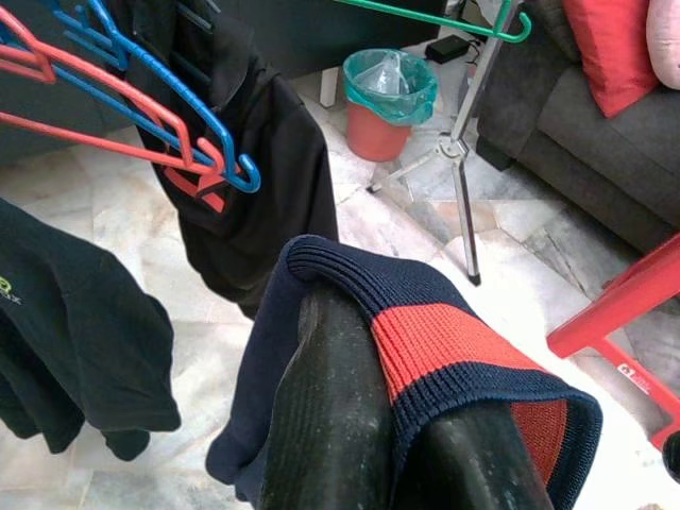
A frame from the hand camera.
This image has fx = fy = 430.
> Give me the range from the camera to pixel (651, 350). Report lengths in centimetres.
107.6 centimetres
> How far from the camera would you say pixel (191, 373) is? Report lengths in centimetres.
90.8 centimetres
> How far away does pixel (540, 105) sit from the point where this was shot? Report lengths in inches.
47.1 inches
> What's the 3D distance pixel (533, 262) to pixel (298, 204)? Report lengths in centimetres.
96.5 centimetres
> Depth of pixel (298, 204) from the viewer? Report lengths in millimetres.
441 millimetres
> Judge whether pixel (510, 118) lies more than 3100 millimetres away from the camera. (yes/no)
no
